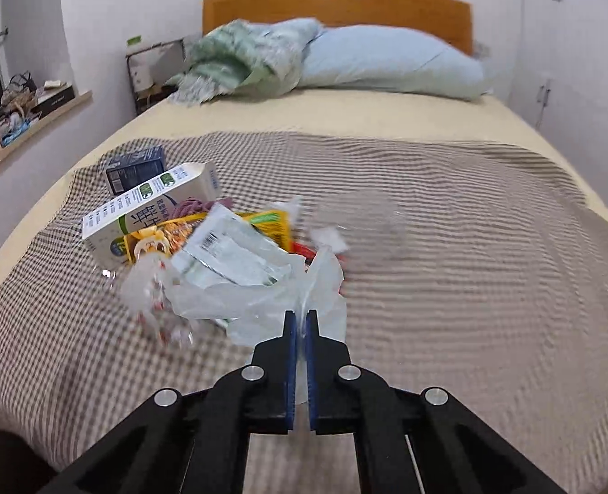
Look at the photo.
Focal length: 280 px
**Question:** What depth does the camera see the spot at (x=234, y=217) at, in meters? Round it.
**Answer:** 0.34m

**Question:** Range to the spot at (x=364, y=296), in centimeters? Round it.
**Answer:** 32cm

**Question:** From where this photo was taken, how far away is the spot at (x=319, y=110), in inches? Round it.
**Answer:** 32in

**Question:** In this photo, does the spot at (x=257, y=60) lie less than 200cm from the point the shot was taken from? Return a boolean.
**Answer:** true

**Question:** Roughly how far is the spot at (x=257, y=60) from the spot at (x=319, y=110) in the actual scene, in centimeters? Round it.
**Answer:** 29cm

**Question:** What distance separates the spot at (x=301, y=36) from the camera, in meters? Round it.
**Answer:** 0.86m

